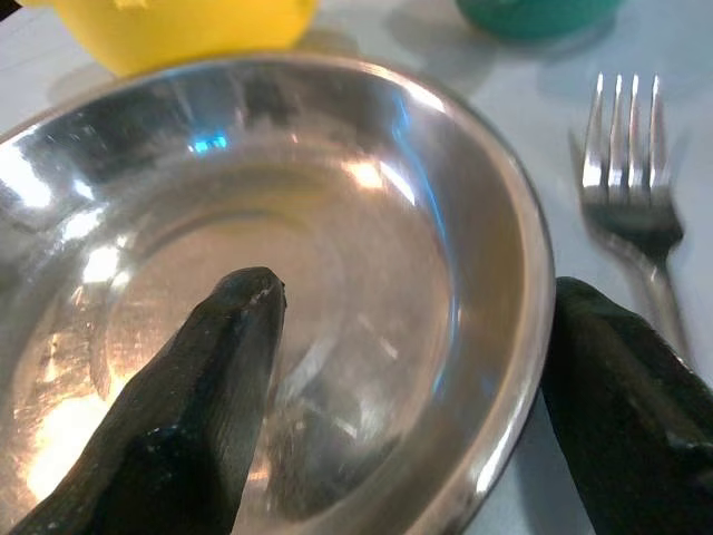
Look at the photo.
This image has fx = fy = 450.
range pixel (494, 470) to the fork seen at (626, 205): 3.5 in.
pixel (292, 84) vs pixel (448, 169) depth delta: 1.0 in.
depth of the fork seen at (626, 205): 4.8 in.
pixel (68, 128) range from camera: 5.9 in.
